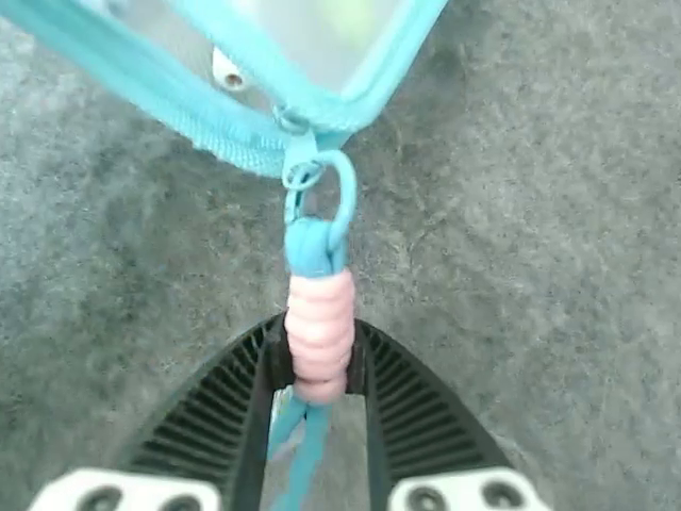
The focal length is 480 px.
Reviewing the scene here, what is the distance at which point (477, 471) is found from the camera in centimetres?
8.2

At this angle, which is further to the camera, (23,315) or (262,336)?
(23,315)

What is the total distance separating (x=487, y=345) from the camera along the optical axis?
0.724 feet

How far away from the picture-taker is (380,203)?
22.4 cm

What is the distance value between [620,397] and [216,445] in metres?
0.206

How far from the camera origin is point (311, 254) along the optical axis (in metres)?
0.111

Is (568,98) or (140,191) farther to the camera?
(568,98)

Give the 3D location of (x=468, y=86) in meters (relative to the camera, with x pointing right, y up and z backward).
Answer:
(0.058, 0.083, -0.236)

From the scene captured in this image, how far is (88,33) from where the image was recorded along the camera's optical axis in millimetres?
122

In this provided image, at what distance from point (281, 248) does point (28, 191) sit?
111 millimetres

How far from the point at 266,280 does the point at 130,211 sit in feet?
0.218

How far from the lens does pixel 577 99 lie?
24.2 cm

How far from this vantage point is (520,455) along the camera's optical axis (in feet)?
0.707

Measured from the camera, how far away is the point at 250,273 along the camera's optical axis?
0.214 metres

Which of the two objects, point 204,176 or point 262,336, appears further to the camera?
point 204,176

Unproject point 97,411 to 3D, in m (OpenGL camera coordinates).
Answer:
(-0.105, -0.065, -0.200)

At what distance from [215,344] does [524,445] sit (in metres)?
0.144
